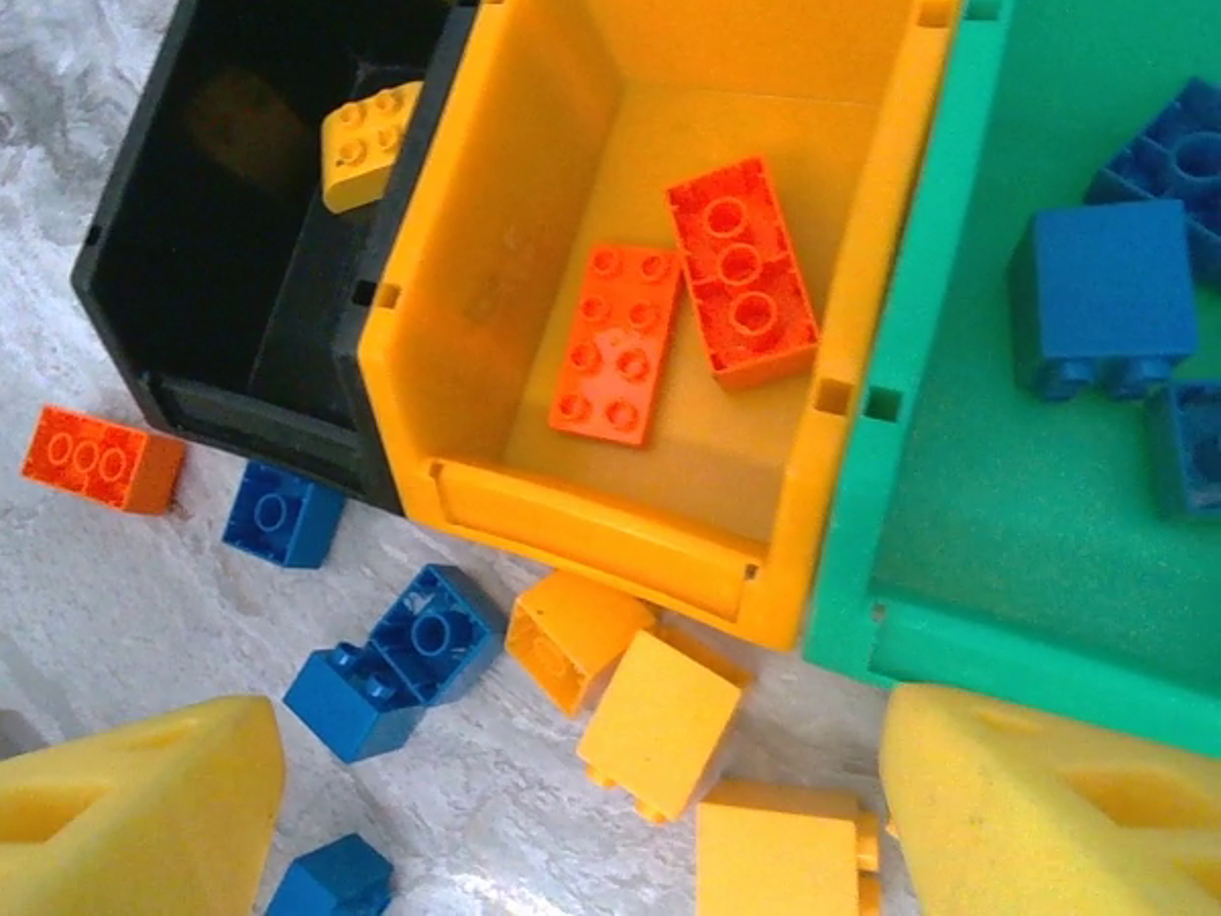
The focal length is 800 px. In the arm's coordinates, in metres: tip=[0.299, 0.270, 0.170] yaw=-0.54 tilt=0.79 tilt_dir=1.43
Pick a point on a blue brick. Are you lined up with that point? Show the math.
Blue brick: pixel (1101, 290)
Spot straight below the gripper: (772, 679)
Gap right in the image ≈ 0.090 m
Gap up in the image ≈ 0.090 m
Image right, in the arm's axes = (cos(yaw), sin(yaw)) = (cos(-0.54), sin(-0.54)) = (0.858, -0.514)
Image up, in the arm's axes = (-sin(yaw), cos(yaw)) = (0.514, 0.858)
Move = gap right × image right + gap up × image up = 0.090 × (0.858, -0.514) + 0.090 × (0.514, 0.858) = (0.123, 0.031) m
Target = tip + move = (0.299, 0.270) + (0.123, 0.031) = (0.422, 0.301) m
Length of the move = √(0.123² + 0.031²) = 0.127 m
Lined up (within 0.02 m)? 0.127 ≥ 0.02, so no
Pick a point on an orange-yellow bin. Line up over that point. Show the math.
Orange-yellow bin: pixel (631, 66)
Spot straight below the gripper: (772, 679)
Gap right in the image ≈ -0.027 m
Gap up in the image ≈ 0.201 m
Image right, in the arm's axes = (cos(yaw), sin(yaw)) = (cos(-0.54), sin(-0.54)) = (0.858, -0.514)
Image up, in the arm's axes = (-sin(yaw), cos(yaw)) = (0.514, 0.858)
Move = gap right × image right + gap up × image up = -0.027 × (0.858, -0.514) + 0.201 × (0.514, 0.858) = (0.080, 0.186) m
Target = tip + move = (0.299, 0.270) + (0.080, 0.186) = (0.379, 0.456) m
Length of the move = √(0.080² + 0.186²) = 0.202 m
Lined up before moving (within 0.02 m)? 0.202 ≥ 0.02, so no
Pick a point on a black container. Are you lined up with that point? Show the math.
Black container: pixel (218, 275)
Spot straight below the gripper: (772, 679)
Gap right in the image ≈ -0.185 m
Gap up in the image ≈ 0.146 m
Image right, in the arm's axes = (cos(yaw), sin(yaw)) = (cos(-0.54), sin(-0.54)) = (0.858, -0.514)
Image up, in the arm's axes = (-sin(yaw), cos(yaw)) = (0.514, 0.858)
Move = gap right × image right + gap up × image up = -0.185 × (0.858, -0.514) + 0.146 × (0.514, 0.858) = (-0.084, 0.220) m
Target = tip + move = (0.299, 0.270) + (-0.084, 0.220) = (0.215, 0.490) m
Length of the move = √((-0.084)² + 0.220²) = 0.235 m
Lined up (within 0.02 m)? 0.235 ≥ 0.02, so no
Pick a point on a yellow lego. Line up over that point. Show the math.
Yellow lego: pixel (363, 131)
Spot straight below the gripper: (772, 679)
Gap right in the image ≈ -0.130 m
Gap up in the image ≈ 0.198 m
Image right, in the arm's axes = (cos(yaw), sin(yaw)) = (cos(-0.54), sin(-0.54)) = (0.858, -0.514)
Image up, in the arm's axes = (-sin(yaw), cos(yaw)) = (0.514, 0.858)
Move = gap right × image right + gap up × image up = -0.130 × (0.858, -0.514) + 0.198 × (0.514, 0.858) = (-0.010, 0.237) m
Target = tip + move = (0.299, 0.270) + (-0.010, 0.237) = (0.289, 0.507) m
Length of the move = √((-0.010)² + 0.237²) = 0.237 m
Lined up before moving (within 0.02 m)? 0.237 ≥ 0.02, so no
